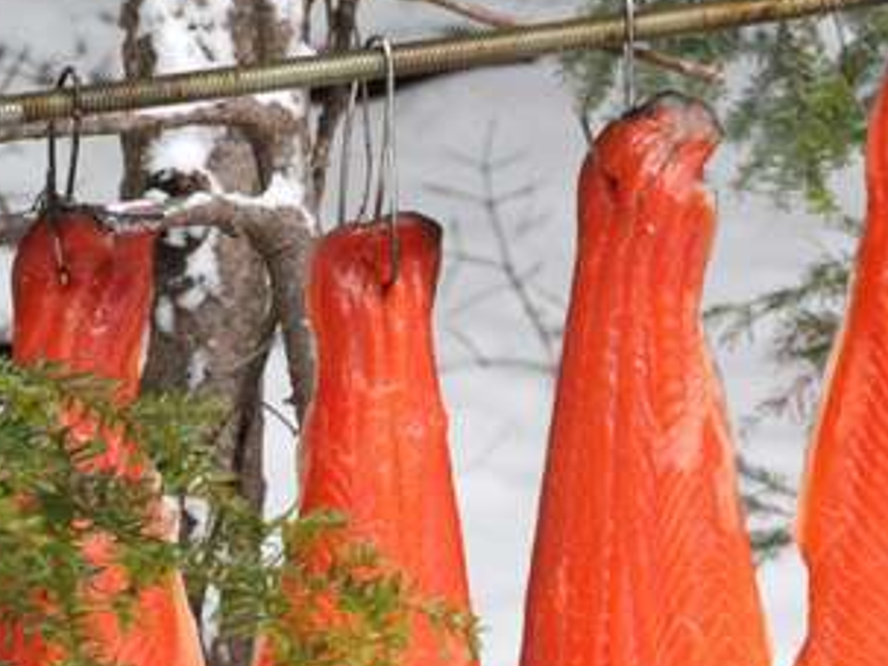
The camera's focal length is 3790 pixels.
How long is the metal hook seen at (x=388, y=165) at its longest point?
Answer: roughly 0.1 metres
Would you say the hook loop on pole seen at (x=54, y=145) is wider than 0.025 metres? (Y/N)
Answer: N
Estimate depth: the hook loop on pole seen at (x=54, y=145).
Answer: roughly 1.6 metres
